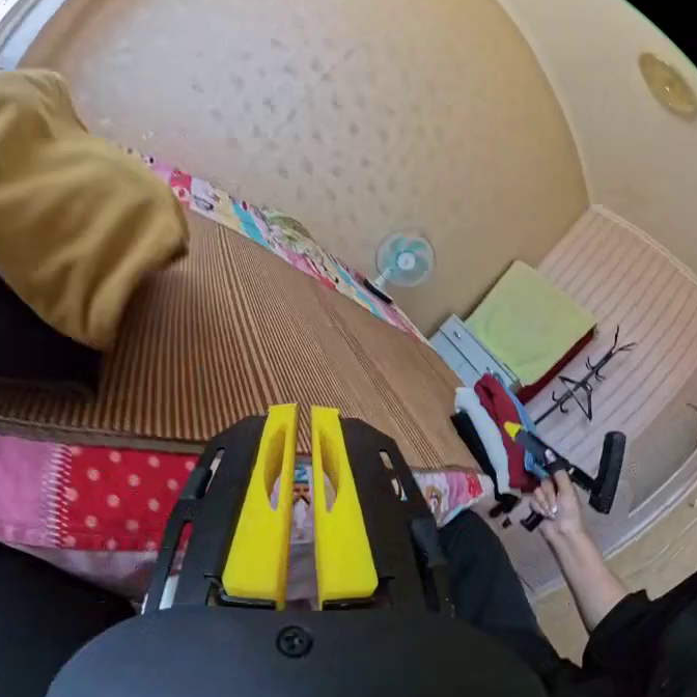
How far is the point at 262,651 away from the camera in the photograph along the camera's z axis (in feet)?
0.103

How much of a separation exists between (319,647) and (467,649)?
3.0 centimetres

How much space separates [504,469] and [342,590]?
0.937m

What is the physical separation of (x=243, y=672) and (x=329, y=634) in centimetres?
1.8

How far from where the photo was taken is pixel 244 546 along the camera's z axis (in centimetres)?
5.8

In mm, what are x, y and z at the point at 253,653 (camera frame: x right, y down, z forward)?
(-15, 53, 31)

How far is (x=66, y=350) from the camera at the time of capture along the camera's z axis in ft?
0.539

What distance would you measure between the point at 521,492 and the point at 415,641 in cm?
98.1

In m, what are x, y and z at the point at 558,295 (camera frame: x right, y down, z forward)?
(1.739, -0.521, 2.137)

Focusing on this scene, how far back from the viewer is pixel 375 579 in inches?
2.12

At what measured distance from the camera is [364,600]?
0.165 ft

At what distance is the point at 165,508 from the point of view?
0.174 m

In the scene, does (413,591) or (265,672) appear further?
(413,591)

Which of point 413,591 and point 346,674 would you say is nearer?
point 346,674

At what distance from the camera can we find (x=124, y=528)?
14.5 centimetres

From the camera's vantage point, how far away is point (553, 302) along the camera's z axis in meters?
2.152

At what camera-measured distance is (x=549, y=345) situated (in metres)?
2.101

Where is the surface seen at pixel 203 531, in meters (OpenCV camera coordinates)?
(-0.037, 0.046, 0.059)

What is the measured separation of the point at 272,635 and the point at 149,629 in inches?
0.99

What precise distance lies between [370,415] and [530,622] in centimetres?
47.1
